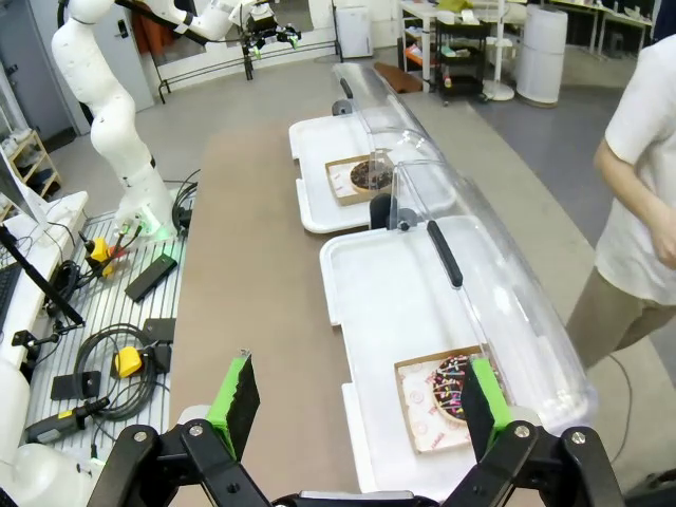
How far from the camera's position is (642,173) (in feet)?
1.746

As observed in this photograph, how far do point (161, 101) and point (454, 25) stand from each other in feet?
9.966

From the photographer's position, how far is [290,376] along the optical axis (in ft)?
1.764

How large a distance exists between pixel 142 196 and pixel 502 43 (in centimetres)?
297.8

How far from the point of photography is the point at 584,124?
264.2 cm

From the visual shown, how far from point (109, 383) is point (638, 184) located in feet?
3.604

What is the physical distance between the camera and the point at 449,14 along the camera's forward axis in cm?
243.1

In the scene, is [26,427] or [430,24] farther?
[430,24]

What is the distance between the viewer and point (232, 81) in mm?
3584

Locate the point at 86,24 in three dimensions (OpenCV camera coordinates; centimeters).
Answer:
(-57.5, -54.1, 61.3)

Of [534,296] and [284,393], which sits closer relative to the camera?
[534,296]

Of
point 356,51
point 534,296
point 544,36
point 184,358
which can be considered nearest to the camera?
point 534,296

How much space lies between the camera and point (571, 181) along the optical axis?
214.9 cm

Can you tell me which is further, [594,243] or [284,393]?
[594,243]

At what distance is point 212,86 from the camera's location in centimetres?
362.7

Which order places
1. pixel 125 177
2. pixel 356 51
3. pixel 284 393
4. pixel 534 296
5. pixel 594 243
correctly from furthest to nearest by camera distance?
pixel 356 51, pixel 594 243, pixel 125 177, pixel 284 393, pixel 534 296

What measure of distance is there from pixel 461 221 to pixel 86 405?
0.778 metres

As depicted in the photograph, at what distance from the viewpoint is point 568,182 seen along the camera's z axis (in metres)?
2.134

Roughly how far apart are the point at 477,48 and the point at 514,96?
0.601 m

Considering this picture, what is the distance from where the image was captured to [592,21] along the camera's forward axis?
374.2cm

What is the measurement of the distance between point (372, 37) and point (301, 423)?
420.0 cm

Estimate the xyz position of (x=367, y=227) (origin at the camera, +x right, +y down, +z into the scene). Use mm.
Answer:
(55, -65, 721)

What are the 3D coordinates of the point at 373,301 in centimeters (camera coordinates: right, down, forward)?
(5.6, 6.2, 60.0)
